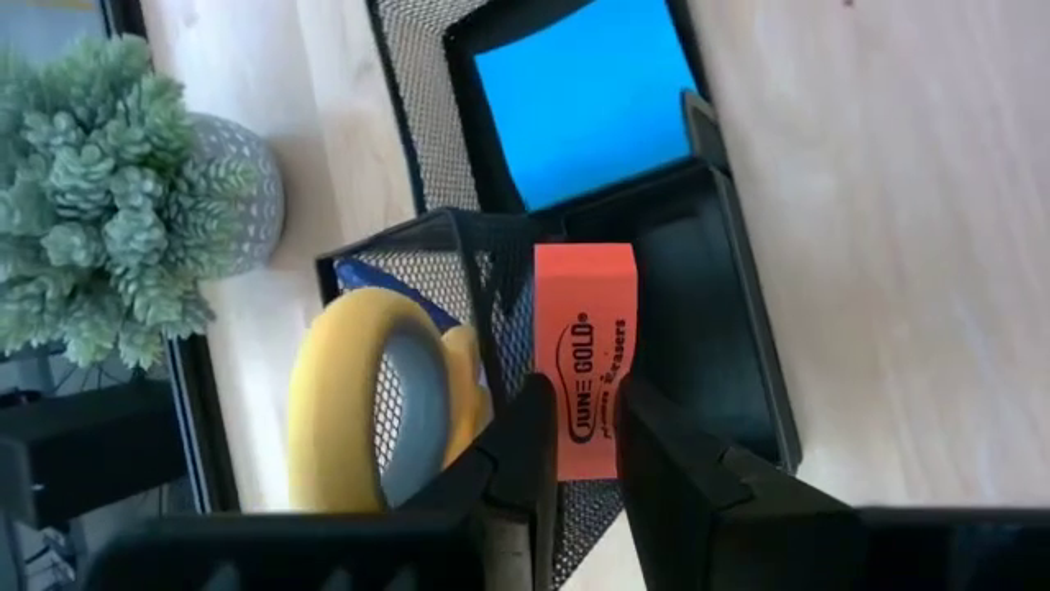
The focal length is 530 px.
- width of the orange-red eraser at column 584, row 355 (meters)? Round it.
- 0.02m
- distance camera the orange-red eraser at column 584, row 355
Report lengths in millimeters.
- 103mm
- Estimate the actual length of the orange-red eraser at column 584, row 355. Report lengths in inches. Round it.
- 2in
